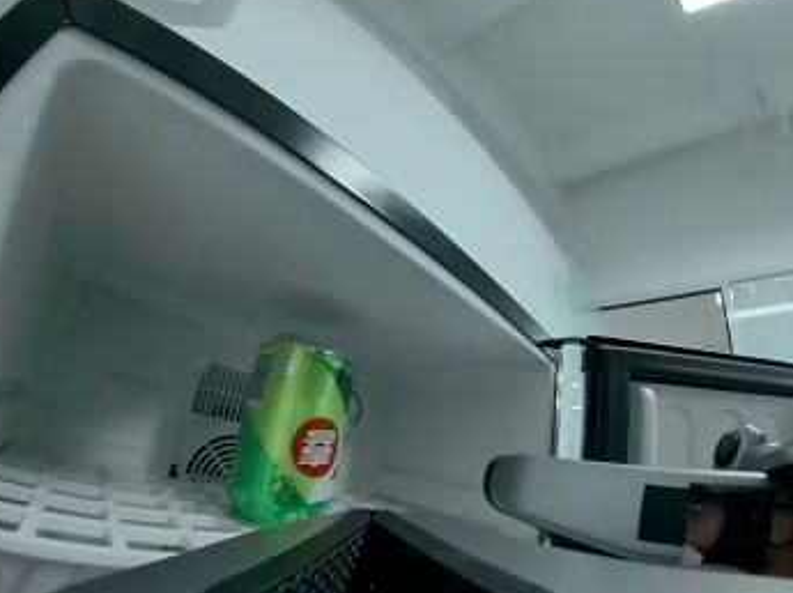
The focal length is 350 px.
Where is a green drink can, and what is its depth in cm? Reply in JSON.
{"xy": [293, 430], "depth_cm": 18.8}
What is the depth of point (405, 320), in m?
0.239
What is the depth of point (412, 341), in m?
0.280
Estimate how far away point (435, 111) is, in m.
1.214
